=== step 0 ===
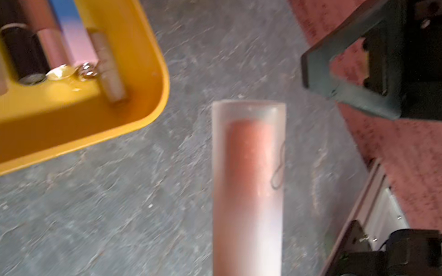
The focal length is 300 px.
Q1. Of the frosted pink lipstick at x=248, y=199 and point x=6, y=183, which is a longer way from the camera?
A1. Point x=6, y=183 is further.

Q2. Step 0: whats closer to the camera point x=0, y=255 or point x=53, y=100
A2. Point x=0, y=255 is the nearer one.

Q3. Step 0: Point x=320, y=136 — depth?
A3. Depth: 0.556 metres.

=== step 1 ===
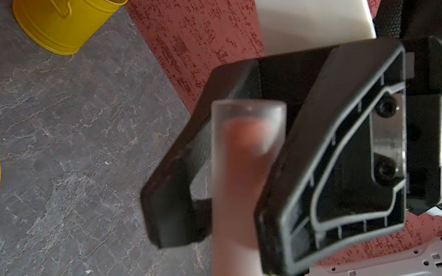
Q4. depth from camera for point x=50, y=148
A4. Roughly 0.385 metres.

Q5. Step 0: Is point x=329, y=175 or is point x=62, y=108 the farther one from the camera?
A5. Point x=329, y=175 is the farther one.

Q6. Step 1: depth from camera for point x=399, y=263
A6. Close to 0.383 metres.

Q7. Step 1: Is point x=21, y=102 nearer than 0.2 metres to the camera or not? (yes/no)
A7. no

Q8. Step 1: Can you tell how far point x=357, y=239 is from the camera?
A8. I'd say 0.085 metres.

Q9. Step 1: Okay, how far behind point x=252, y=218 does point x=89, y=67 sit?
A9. That's about 0.432 metres.

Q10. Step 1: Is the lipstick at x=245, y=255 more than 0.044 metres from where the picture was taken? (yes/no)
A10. yes

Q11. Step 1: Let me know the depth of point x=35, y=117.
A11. That's 0.387 metres.

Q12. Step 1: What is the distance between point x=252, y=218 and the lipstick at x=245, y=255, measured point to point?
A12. It's about 0.009 metres.

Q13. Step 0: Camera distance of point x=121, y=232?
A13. Maybe 0.280 metres.

